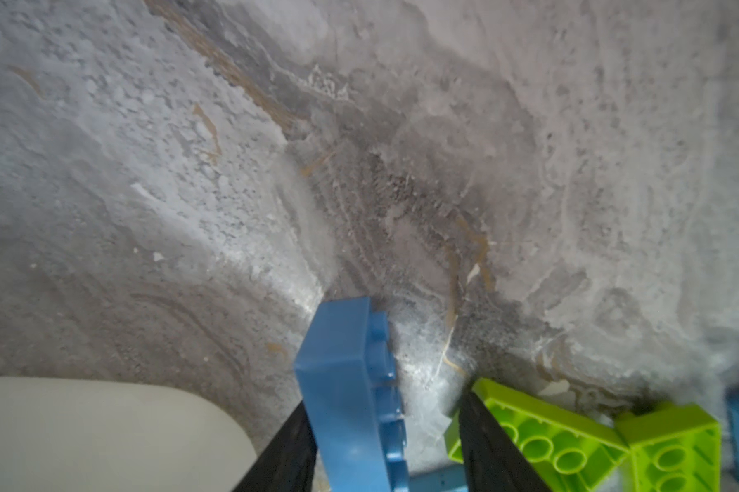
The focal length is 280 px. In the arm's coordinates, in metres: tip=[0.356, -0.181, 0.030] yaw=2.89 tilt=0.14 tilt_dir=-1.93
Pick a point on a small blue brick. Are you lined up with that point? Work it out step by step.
Small blue brick: pixel (352, 396)
Where the gripper would land: (384, 413)
Gap right in the picture ≈ -0.008 m
Gap up in the picture ≈ 0.020 m
Picture right, in the arm's axes = (cos(yaw), sin(yaw)) = (cos(2.89), sin(2.89)) = (-0.969, 0.249)
Picture up, in the arm's axes = (-sin(yaw), cos(yaw)) = (-0.249, -0.969)
Move = gap right · picture right + gap up · picture up = -0.008 · (-0.969, 0.249) + 0.020 · (-0.249, -0.969) = (0.003, -0.021) m
New position = tip + move = (0.356, -0.181) + (0.003, -0.021) = (0.359, -0.202) m
Distance to move = √(0.003² + (-0.021)²) = 0.021 m
Lined up (within 0.02 m)? 0.021 ≥ 0.02, so no
